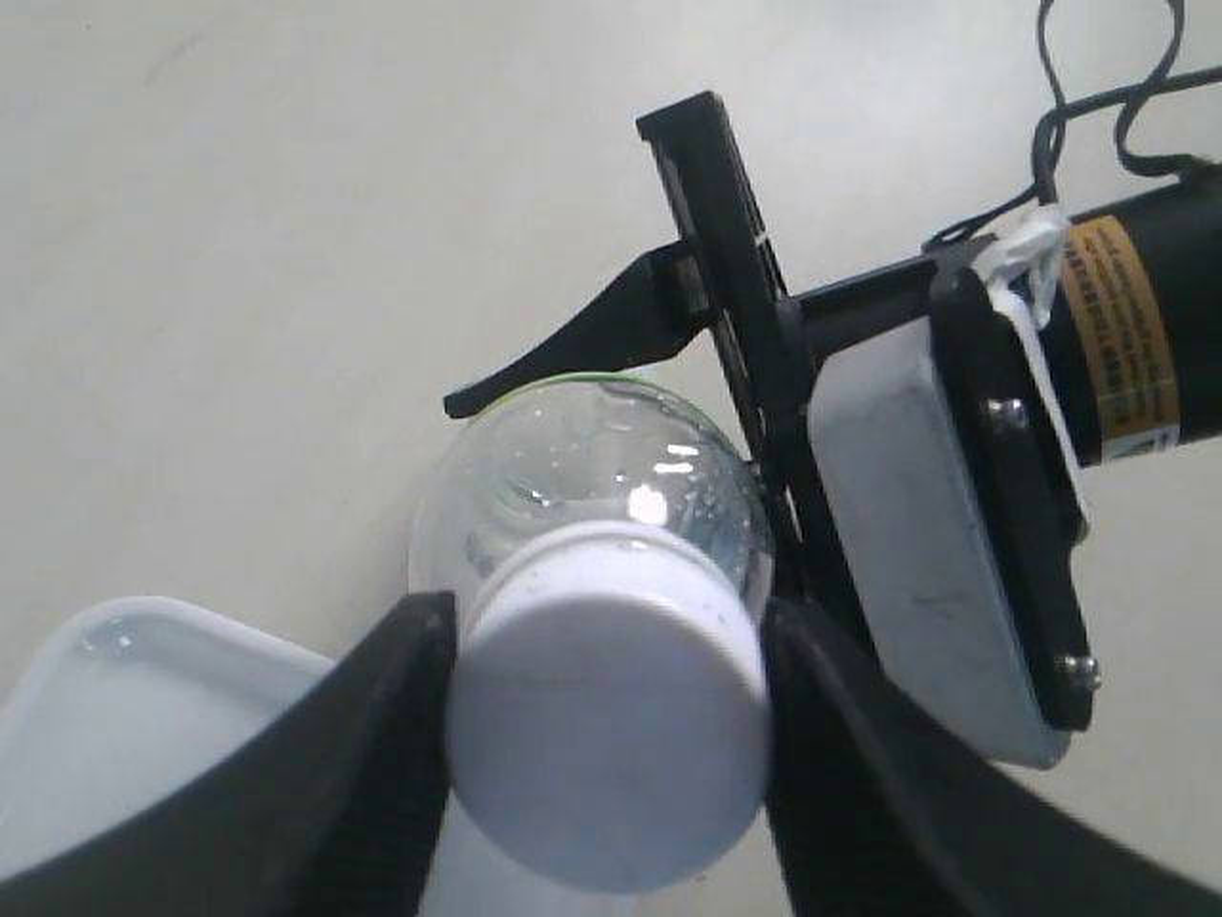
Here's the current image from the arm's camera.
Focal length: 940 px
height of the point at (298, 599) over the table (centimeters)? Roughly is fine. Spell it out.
zero centimetres
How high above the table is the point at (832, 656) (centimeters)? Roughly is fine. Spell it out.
twenty-three centimetres
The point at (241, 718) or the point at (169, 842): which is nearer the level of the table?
the point at (241, 718)
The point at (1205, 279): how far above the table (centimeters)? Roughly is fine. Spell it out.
eighteen centimetres
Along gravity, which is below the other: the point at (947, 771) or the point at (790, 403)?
the point at (790, 403)
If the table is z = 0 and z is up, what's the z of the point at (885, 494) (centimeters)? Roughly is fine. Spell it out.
nineteen centimetres
